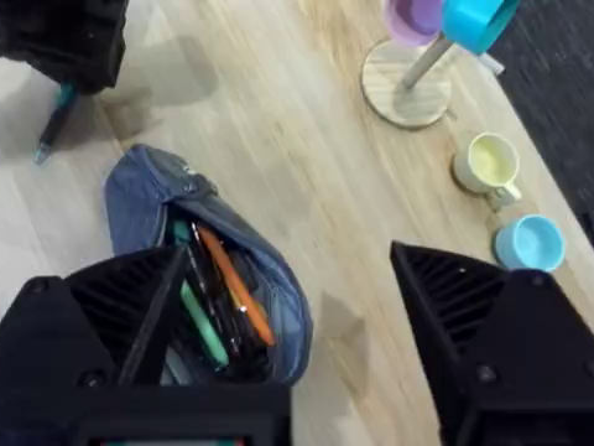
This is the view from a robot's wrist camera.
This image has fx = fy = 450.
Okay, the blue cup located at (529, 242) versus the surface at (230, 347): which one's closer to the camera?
The nearer one is the surface at (230, 347).
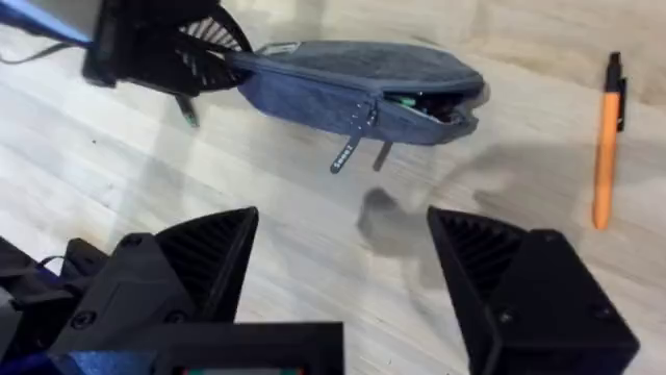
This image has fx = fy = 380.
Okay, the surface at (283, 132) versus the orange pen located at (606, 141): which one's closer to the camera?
The nearer one is the orange pen located at (606, 141).
